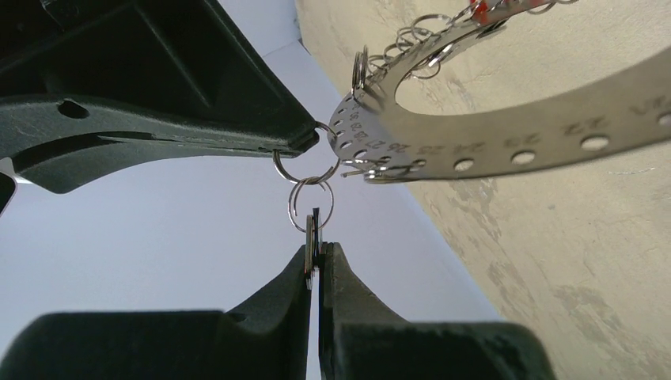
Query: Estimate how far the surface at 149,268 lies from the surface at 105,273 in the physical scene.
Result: ~9.1 centimetres
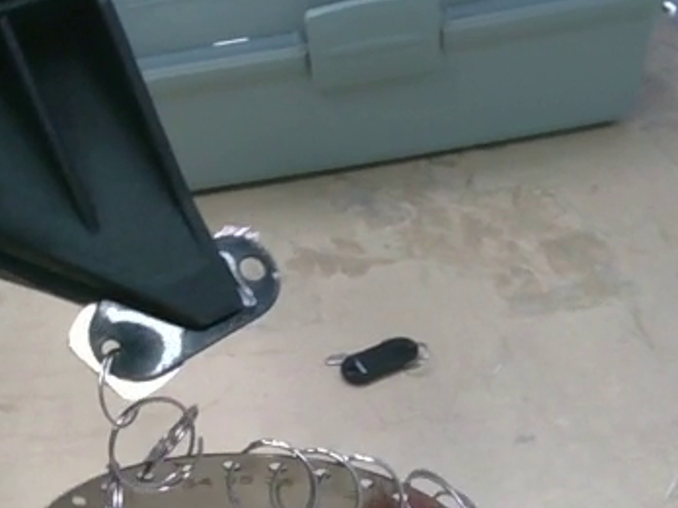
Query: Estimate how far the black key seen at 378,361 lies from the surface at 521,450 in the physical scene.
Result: ~10.0 centimetres
